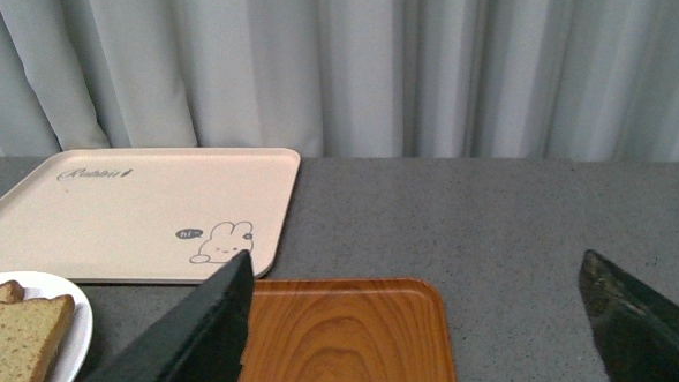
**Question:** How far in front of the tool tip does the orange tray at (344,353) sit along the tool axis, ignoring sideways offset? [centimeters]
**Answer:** 18.7 centimeters

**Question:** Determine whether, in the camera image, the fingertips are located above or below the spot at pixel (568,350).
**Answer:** above

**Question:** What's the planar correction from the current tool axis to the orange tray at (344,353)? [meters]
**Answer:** 0.031 meters to the left, 0.282 meters down

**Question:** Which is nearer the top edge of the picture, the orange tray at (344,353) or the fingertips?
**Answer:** the fingertips

